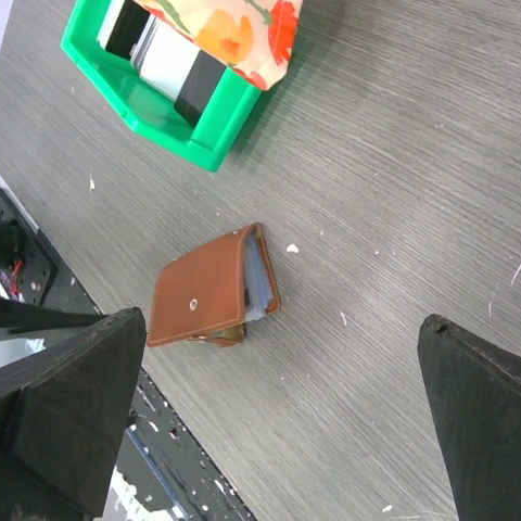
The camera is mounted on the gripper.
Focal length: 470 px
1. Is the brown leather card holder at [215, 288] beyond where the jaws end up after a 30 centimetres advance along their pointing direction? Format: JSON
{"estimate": false}
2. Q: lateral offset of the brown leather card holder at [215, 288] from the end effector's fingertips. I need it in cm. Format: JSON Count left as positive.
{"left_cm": 5.0}
